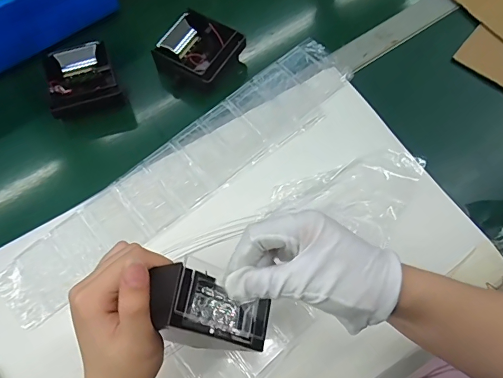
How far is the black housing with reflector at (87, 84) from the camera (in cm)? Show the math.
Opposite edges: (50, 108), (122, 89)
Real span ≈ 9.6 cm
Span in pixels = sqrt((122 - 50)^2 + (108 - 89)^2) = 74 px
Focal length ≈ 400 px
Depth = focal length * real span / span in pixels = 400 * 9.6 / 74 = 51.9 cm
